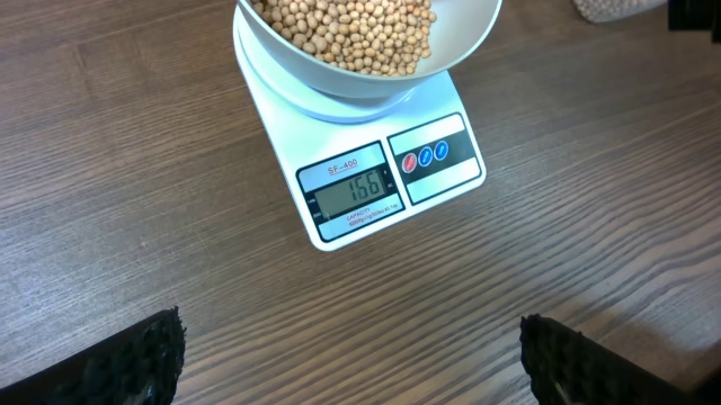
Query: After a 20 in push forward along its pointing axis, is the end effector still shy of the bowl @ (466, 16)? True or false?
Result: false
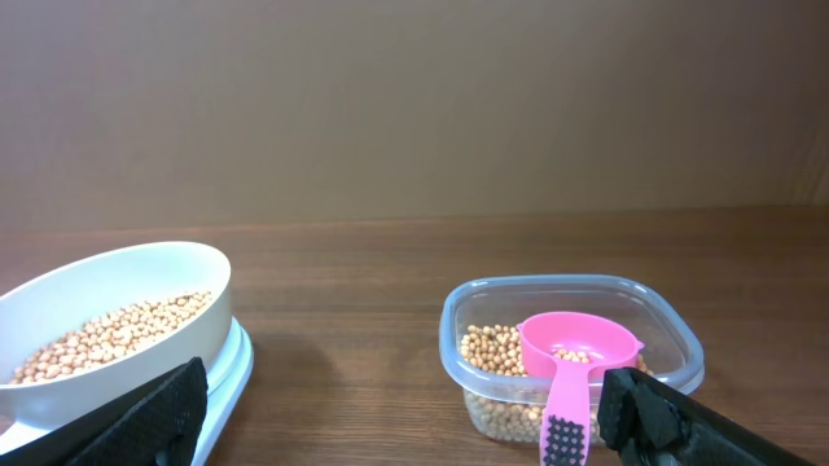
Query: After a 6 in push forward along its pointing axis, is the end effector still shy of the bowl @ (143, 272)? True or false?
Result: true
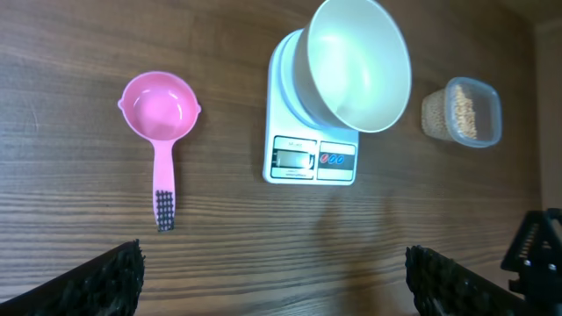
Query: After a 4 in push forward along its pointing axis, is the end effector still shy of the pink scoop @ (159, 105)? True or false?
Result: true
